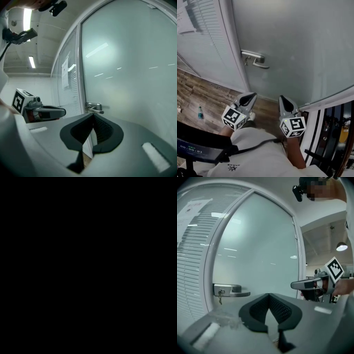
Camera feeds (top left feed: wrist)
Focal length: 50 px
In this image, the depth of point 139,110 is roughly 19 cm.
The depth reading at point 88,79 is 46 cm.
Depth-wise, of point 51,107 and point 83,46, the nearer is point 51,107.
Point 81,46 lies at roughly 51 cm from the camera.
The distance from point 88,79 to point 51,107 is 36 cm.
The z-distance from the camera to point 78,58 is 50 cm.
